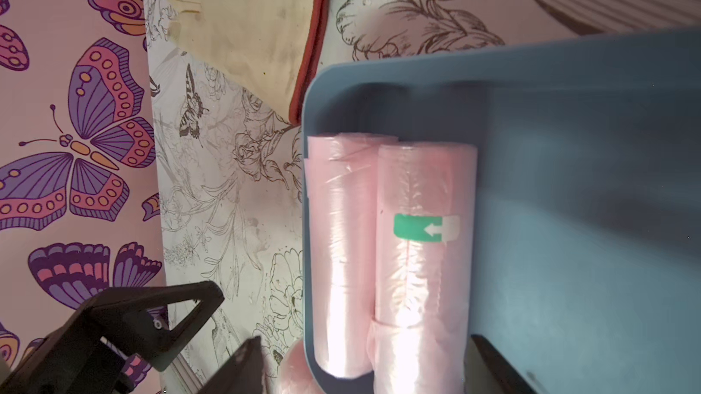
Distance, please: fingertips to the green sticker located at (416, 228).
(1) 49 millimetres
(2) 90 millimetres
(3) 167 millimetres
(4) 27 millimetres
(1) 49 millimetres
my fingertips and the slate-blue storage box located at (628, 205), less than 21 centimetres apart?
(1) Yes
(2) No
(1) Yes
